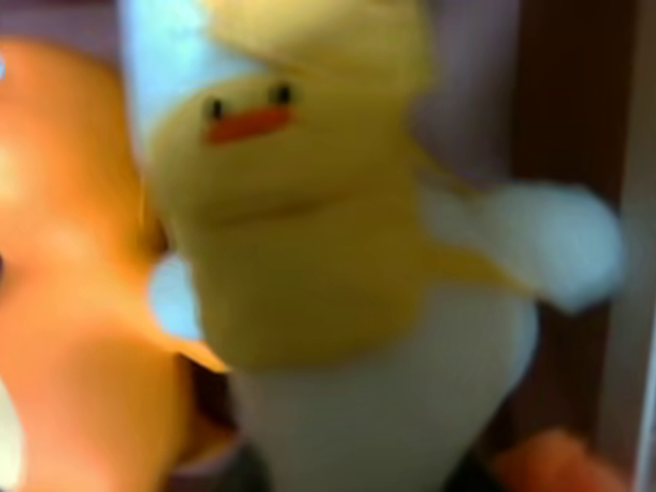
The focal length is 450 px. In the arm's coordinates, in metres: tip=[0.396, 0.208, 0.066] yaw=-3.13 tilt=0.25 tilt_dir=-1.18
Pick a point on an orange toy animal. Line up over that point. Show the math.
Orange toy animal: pixel (74, 414)
Spot straight below the gripper: (370, 298)
Offset right in the image ≈ -0.072 m
Offset up in the image ≈ -0.012 m
Image right, in the arm's axes = (cos(yaw), sin(yaw)) = (cos(-3.13), sin(-3.13)) = (-1.000, -0.012)
Image up, in the arm's axes = (-sin(yaw), cos(yaw)) = (0.012, -1.000)
Move = offset right × image right + offset up × image up = -0.072 × (-1.000, -0.012) + (-0.012) × (0.012, -1.000) = (0.072, 0.013) m
Goal = tip + move = (0.396, 0.208) + (0.072, 0.013) = (0.468, 0.221) m
Length of the move = √(0.072² + 0.013²) = 0.073 m
Lined up already (within 0.02 m)? 0.073 ≥ 0.02, so no
